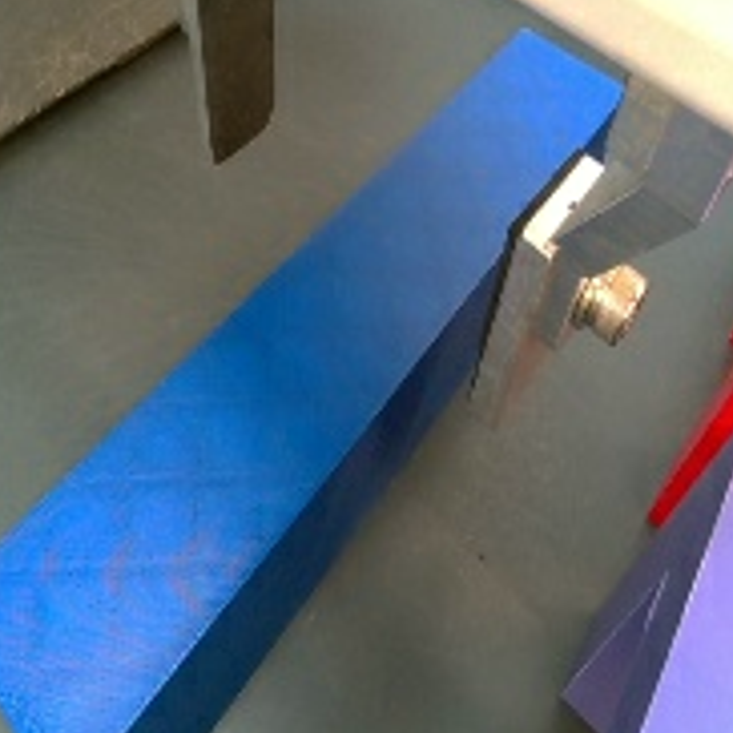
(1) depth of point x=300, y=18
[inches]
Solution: 10.6 inches
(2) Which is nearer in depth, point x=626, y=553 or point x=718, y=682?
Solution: point x=718, y=682
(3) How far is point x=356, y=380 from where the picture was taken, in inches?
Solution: 5.3 inches
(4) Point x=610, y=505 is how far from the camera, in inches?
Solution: 6.7 inches
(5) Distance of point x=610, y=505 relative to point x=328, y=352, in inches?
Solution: 3.3 inches
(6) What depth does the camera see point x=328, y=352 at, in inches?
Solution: 5.4 inches
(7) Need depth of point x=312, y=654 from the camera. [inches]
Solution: 5.6 inches
